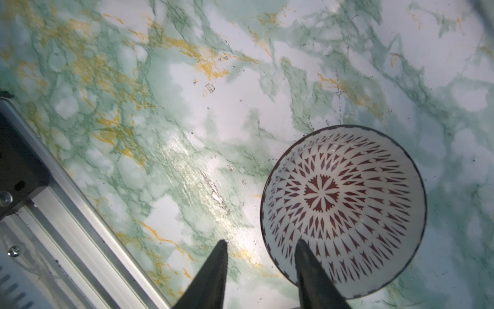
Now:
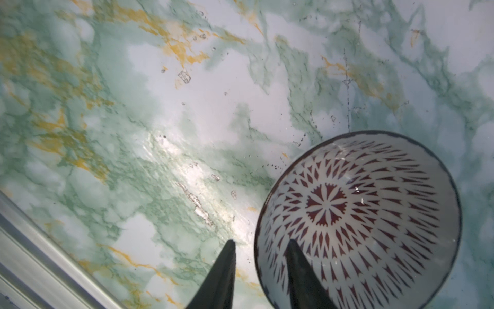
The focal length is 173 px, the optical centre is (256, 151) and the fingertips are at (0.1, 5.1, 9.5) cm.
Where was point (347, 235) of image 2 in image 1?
[339, 220]
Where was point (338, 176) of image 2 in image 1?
[331, 168]
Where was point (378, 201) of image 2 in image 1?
[365, 190]
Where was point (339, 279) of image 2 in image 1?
[331, 255]
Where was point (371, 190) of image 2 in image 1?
[358, 181]
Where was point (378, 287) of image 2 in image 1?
[364, 261]
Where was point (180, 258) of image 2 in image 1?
[197, 236]
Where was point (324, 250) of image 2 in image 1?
[320, 232]
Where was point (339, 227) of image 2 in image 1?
[333, 213]
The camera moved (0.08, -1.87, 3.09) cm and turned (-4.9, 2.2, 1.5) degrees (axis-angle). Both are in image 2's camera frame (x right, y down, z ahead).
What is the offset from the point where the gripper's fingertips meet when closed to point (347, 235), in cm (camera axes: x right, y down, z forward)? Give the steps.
Match in image 1: (339, 220)
Lens distortion: small
Without the rotation = (339, 220) rotated by (4.9, -2.2, -1.5) degrees = (330, 200)
Parallax in y = 200 − 235 = -35 px
Pixels from centre = 200 − 151 = 49 px
Depth = (focal length × move down − pixels from centre × move ahead) ÷ parallax = (173 × (-1.87) − 49 × 3.09) ÷ (-35) = (-323.51 − 151.41) ÷ (-35) = -474.92 ÷ (-35) = 13.6 cm
Right of the camera ≈ 7.2 cm
Down from the camera ≈ 6.2 cm
From the fingertips = (right, down, depth) − fingertips = (7.2, 6.2, 13.6) − (0.1, 5.1, 9.5) = (7.1, 1.1, 4.1) cm
If I closed now, would that point be between the fingertips? no
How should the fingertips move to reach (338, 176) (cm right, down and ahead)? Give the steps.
Match in image 1: (331, 168)
Lens distortion: small
Without the rotation = (331, 168) rotated by (4.9, -2.2, -1.5) degrees = (323, 151)
Parallax in y = 151 − 176 = -25 px
Pixels from centre = 151 − 151 = 0 px
Depth = (focal length × move down − pixels from centre × move ahead) ÷ parallax = (173 × (-1.87) − 0 × 3.09) ÷ (-25) = (-323.51 − 0) ÷ (-25) = -323.51 ÷ (-25) = 12.9 cm
Right of the camera = (x − centre x) × depth ÷ focal length = (338 − 256) × 12.9 ÷ 173 = 6.1 cm
Down from the camera = (y − centre y) × depth ÷ focal length = (176 − 151) × 12.9 ÷ 173 = 1.9 cm
From the fingertips = (right, down, depth) − fingertips = (6.1, 1.9, 12.9) − (0.1, 5.1, 9.5) = (6.0, -3.2, 3.4) cm
If I closed now, would that point be between the fingertips? no
